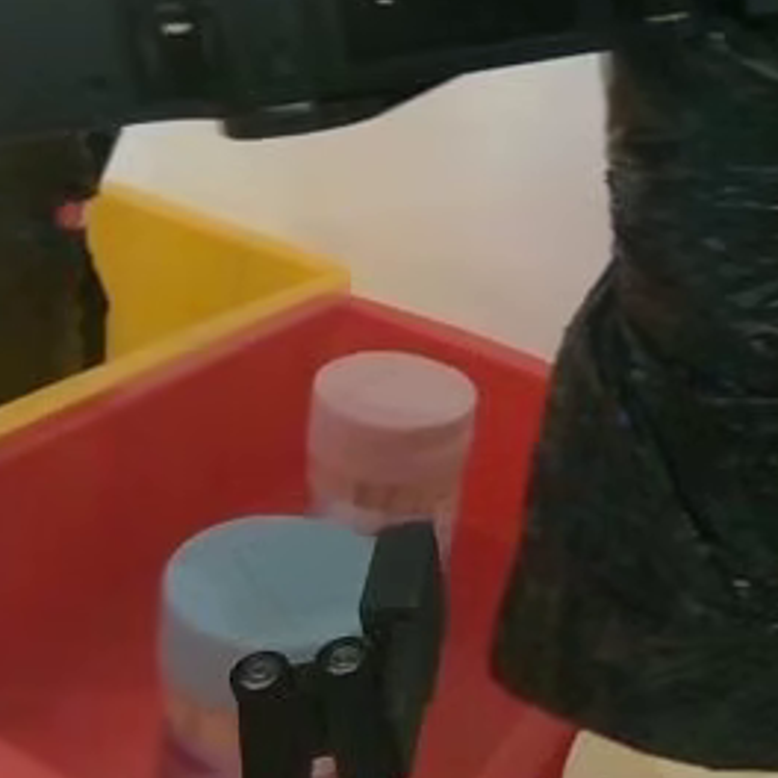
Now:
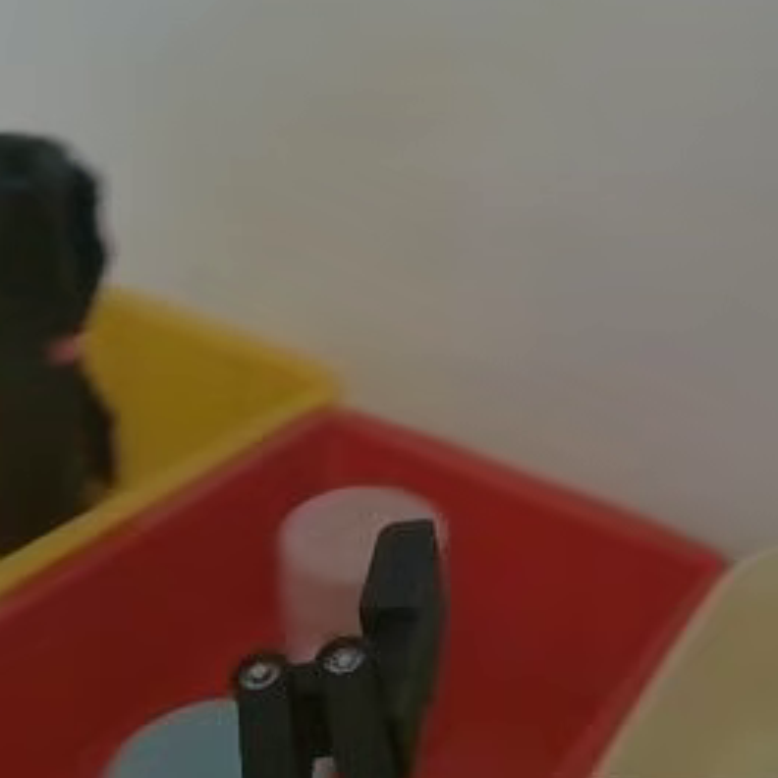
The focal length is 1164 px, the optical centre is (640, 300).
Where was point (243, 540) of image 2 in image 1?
[251, 412]
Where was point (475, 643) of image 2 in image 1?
[482, 534]
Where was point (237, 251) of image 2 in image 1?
[230, 155]
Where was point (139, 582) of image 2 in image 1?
[152, 435]
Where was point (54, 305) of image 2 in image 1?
[65, 159]
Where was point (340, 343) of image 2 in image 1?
[334, 251]
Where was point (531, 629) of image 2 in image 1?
hidden
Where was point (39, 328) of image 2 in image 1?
[48, 183]
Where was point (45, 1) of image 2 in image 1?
out of view
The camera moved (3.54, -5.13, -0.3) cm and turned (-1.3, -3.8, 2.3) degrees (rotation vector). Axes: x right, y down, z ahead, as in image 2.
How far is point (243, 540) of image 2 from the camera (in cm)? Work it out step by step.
Match in image 1: (251, 412)
Lens distortion: small
Without the rotation = (251, 412) rotated by (1.3, 3.8, -2.3) degrees = (340, 397)
Shift in y = 397 − 540 = -143 px
Pixels from centre = 397 − 300 = 97 px
Depth = (focal length × move down − pixels from centre × move ahead) / shift = (1164 × (-5.13) − 97 × (-0.3)) / (-143) = (-5971.32 − (-29.1)) / (-143) = -5942.22 / (-143) = 41.6 cm
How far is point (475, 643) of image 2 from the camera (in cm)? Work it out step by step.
Match in image 1: (482, 534)
Lens distortion: small
Without the rotation = (482, 534) rotated by (1.3, 3.8, -2.3) degrees = (569, 510)
Shift in y = 510 − 643 = -133 px
Pixels from centre = 510 − 300 = 210 px
Depth = (focal length × move down − pixels from centre × move ahead) / shift = (1164 × (-5.13) − 210 × (-0.3)) / (-133) = (-5971.32 − (-63)) / (-133) = -5908.32 / (-133) = 44.4 cm
